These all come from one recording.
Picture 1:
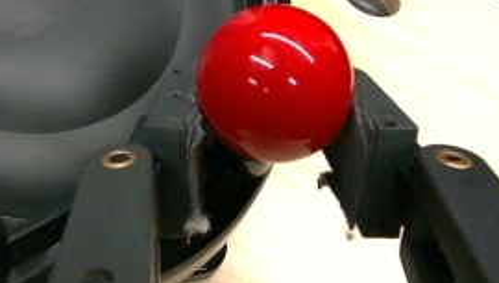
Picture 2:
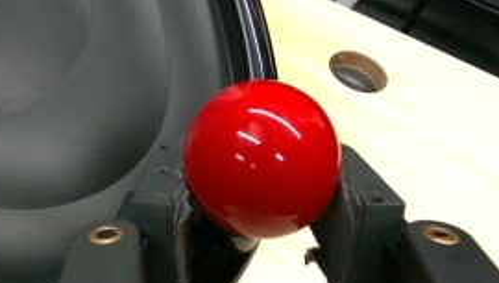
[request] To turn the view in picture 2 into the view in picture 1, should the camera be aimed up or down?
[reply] down
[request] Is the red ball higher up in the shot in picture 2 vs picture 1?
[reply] no
